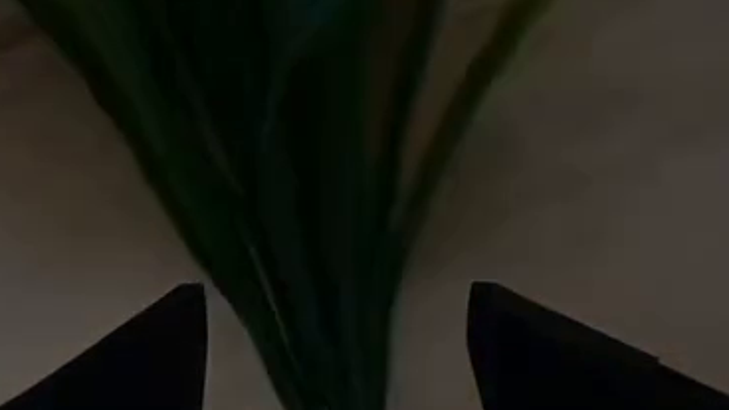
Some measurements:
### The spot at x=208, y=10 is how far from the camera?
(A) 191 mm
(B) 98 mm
B

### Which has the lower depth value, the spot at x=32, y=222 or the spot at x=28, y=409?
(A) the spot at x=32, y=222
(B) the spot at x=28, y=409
B

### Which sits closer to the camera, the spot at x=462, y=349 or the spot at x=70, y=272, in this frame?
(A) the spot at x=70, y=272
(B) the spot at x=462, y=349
A

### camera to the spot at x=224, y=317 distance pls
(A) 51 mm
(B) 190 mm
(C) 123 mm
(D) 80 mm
C

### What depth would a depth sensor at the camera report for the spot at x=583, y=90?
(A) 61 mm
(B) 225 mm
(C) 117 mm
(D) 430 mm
C

